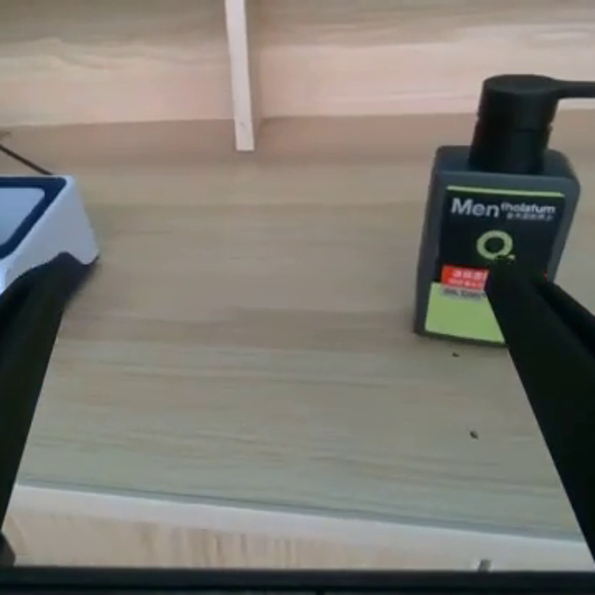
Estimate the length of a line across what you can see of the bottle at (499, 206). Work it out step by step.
Physical size: about 13.5 cm
Edge pixels: (469, 340), (530, 74)
Size in pixels = sqrt((530 - 469)^2 + (340 - 74)^2) = 273 px
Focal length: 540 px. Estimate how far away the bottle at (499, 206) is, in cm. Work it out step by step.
Distance from the camera = focal length * physical size / size in pixels = 540 * 13.5 / 273 = 26.7 cm
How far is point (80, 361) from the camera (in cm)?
32.6
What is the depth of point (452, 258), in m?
0.272
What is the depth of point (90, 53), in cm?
62.5
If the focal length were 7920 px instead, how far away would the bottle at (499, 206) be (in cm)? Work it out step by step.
Distance from the camera = focal length * physical size / size in pixels = 7920 * 13.5 / 273 = 391.6 cm
